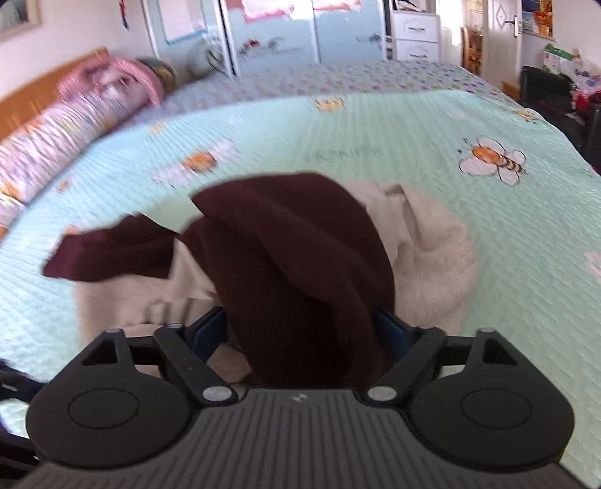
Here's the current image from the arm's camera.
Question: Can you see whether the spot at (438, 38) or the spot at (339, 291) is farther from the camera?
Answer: the spot at (438, 38)

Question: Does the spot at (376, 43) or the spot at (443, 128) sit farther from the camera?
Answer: the spot at (376, 43)

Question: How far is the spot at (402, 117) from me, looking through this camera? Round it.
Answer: about 56 centimetres

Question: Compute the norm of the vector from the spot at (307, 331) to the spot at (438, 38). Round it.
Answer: about 241 centimetres

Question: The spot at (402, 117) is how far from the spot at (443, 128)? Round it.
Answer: about 10 centimetres

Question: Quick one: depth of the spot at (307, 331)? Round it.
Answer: about 12 centimetres

